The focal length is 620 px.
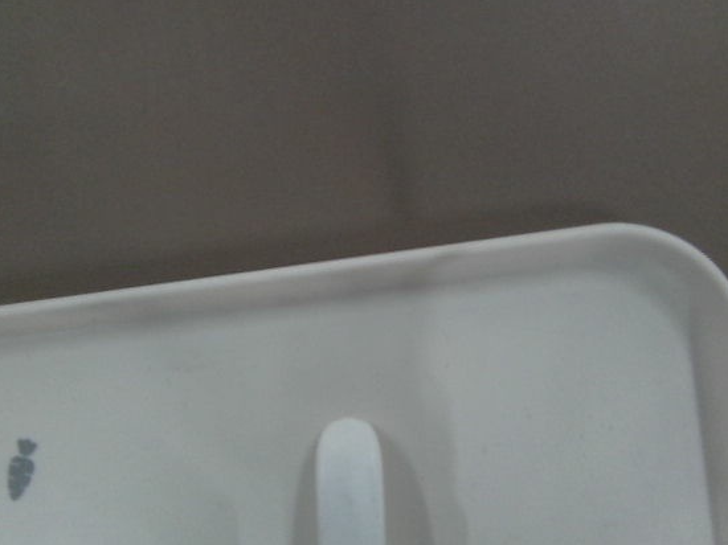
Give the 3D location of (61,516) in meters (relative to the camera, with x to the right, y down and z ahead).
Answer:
(-0.084, 0.068, 0.168)

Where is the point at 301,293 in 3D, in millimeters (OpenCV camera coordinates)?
(-17, 6, 169)

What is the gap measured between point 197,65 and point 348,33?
0.141ft

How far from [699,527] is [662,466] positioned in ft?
0.07

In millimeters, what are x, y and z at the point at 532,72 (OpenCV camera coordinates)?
(47, -55, 172)

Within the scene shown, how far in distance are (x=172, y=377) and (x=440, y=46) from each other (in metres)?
0.12

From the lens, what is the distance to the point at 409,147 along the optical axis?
172 millimetres

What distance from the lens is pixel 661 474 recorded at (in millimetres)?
170

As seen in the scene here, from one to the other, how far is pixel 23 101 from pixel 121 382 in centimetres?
8.4

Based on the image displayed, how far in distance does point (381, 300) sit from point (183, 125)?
0.07 m

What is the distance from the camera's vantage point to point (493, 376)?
17.0cm

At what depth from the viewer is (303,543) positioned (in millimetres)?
169

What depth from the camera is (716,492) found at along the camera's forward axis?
169mm

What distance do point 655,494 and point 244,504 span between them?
11.4cm

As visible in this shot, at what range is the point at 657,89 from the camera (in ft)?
0.57

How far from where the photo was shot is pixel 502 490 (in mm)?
169

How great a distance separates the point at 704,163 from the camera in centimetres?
17.2

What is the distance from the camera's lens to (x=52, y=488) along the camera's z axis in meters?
0.17
